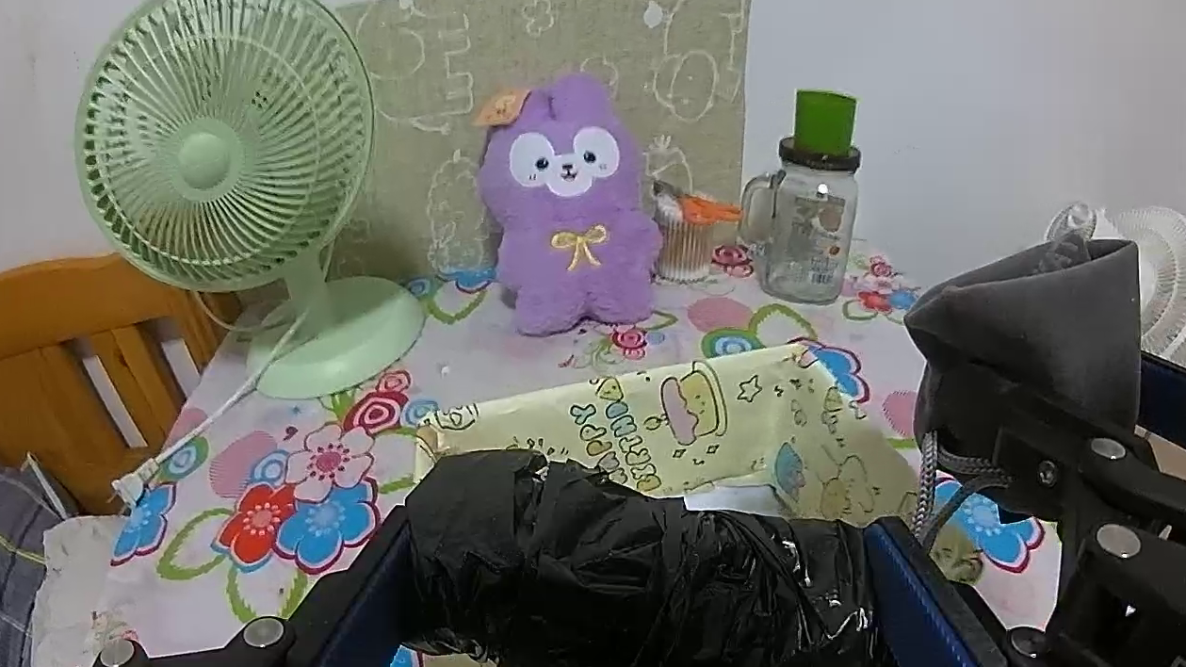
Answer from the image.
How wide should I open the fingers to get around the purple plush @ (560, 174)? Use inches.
4.8 inches

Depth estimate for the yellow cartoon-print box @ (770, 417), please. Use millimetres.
304 millimetres

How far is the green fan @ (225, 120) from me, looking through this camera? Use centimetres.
24.7 centimetres

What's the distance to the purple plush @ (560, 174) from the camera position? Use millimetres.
446 millimetres

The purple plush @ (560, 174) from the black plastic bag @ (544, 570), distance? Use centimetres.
40.1 centimetres

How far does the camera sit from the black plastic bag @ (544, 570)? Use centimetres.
9.2 centimetres

